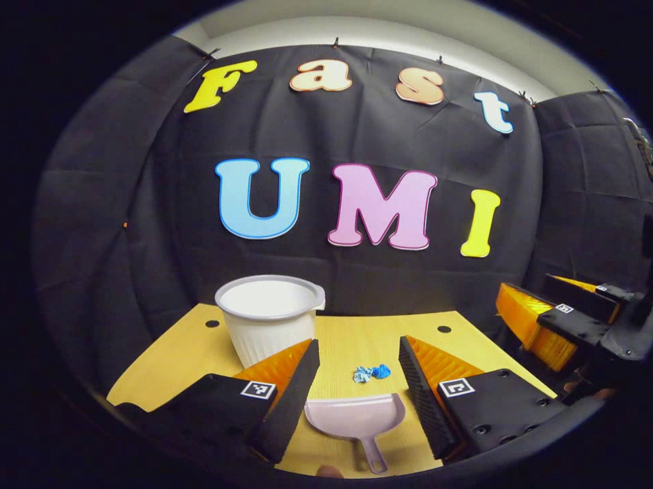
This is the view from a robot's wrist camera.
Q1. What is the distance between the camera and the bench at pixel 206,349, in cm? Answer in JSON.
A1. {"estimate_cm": 51.0}

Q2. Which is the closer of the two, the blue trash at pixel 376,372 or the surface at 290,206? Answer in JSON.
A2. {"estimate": "blue trash at pixel 376,372"}

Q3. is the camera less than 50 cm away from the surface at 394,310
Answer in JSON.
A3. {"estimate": false}

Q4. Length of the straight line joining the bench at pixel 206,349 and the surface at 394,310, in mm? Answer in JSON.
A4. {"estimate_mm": 649}

